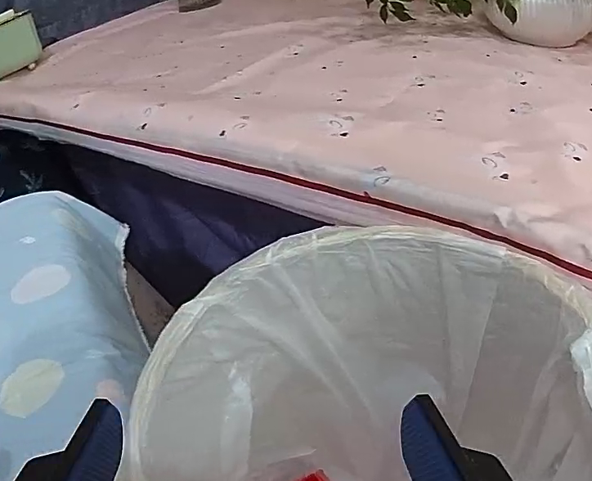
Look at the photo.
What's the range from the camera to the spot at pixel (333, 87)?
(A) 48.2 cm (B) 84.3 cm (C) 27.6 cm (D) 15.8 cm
(A) 48.2 cm

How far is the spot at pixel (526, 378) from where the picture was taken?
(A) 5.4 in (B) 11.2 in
(B) 11.2 in

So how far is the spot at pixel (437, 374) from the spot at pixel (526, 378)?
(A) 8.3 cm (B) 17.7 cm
(A) 8.3 cm

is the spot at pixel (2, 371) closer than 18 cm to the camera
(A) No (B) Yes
(A) No

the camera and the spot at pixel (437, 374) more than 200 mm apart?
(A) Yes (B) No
(A) Yes

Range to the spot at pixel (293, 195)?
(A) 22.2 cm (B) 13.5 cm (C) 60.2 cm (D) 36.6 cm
(D) 36.6 cm

